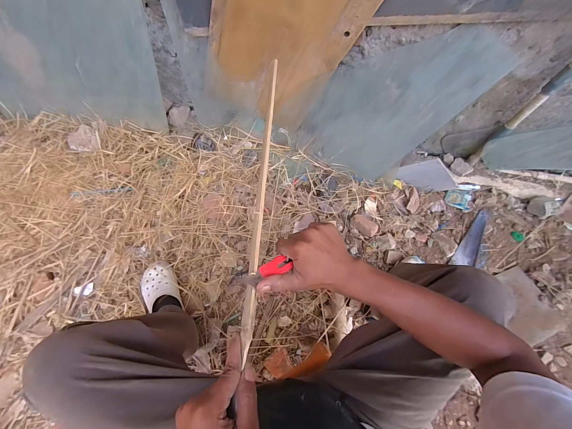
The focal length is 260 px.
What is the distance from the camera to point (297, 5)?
2.244ft

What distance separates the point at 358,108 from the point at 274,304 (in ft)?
2.356

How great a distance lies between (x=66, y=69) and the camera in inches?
35.09

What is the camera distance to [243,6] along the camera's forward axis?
717 millimetres

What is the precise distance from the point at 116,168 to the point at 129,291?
459 millimetres

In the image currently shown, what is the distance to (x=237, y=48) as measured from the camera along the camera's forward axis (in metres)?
0.828

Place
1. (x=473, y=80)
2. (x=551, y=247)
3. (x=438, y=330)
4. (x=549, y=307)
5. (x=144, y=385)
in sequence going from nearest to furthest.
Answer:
1. (x=438, y=330)
2. (x=144, y=385)
3. (x=473, y=80)
4. (x=549, y=307)
5. (x=551, y=247)

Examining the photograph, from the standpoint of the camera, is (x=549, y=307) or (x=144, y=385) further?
(x=549, y=307)

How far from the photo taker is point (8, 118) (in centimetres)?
105.3

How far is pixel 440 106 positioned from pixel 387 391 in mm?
769

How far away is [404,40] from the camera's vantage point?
72.1 centimetres

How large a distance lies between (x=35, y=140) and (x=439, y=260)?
1.556 m

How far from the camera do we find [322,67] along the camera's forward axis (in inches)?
33.19

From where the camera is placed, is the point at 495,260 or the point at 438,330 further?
the point at 495,260

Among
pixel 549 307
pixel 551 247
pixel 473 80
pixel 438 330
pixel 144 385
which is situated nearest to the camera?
pixel 438 330

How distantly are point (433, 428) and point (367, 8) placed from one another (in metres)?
1.140

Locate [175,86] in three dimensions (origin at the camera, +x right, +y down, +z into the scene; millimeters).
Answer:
(-459, -531, 1075)

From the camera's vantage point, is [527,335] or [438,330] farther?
[527,335]

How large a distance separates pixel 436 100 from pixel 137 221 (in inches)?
41.25

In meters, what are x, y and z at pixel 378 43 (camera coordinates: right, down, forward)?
(0.266, -0.494, 0.747)

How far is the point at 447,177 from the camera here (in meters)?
0.942

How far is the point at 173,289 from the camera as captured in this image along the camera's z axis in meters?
0.802

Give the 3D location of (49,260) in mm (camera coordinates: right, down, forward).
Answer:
(-763, 147, 835)
